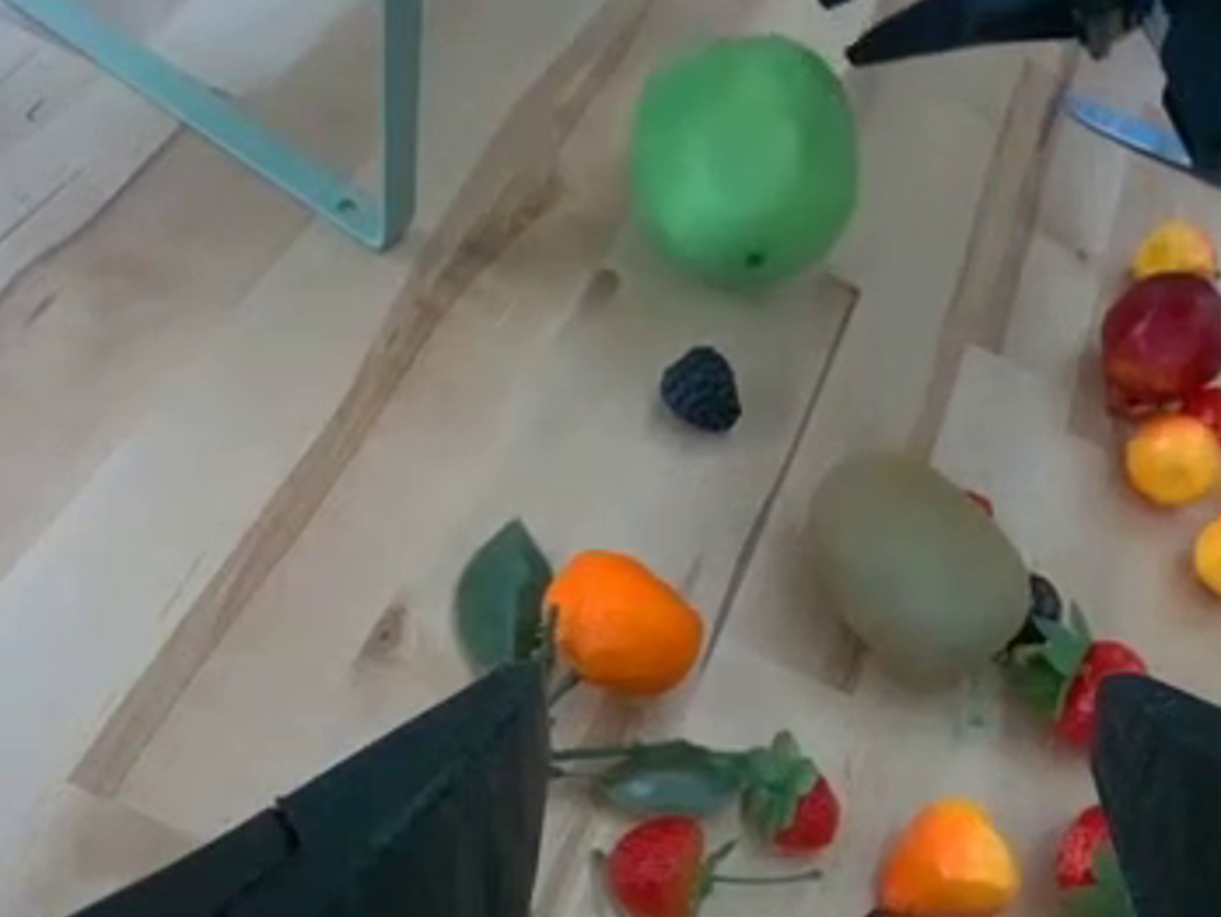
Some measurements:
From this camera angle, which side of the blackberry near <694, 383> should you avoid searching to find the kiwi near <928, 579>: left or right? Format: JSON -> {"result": "left"}
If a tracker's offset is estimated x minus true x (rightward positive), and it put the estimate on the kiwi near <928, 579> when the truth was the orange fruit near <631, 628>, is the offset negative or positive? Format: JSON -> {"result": "positive"}
